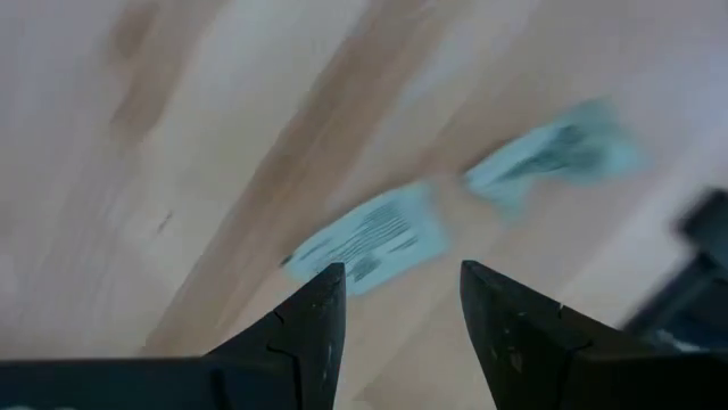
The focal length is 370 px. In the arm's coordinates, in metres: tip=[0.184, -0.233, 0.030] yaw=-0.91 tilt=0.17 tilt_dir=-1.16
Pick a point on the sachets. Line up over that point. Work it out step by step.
Sachets: pixel (370, 237)
Going straight down, the gripper lands at: (373, 212)
Gap right in the picture ≈ -0.001 m
Gap up in the picture ≈ -0.012 m
Picture right, in the arm's axes = (cos(yaw), sin(yaw)) = (cos(-0.91), sin(-0.91)) = (0.614, -0.790)
Picture up, in the arm's axes = (-sin(yaw), cos(yaw)) = (0.790, 0.614)
Move = gap right · picture right + gap up · picture up = -0.001 · (0.614, -0.790) + (-0.012) · (0.790, 0.614) = (-0.010, -0.007) m
New position = tip + move = (0.184, -0.233) + (-0.010, -0.007) = (0.174, -0.240) m
Distance to move = √((-0.010)² + (-0.007)²) = 0.012 m
Lined up already (within 0.02 m)? 0.012 < 0.02, so yes
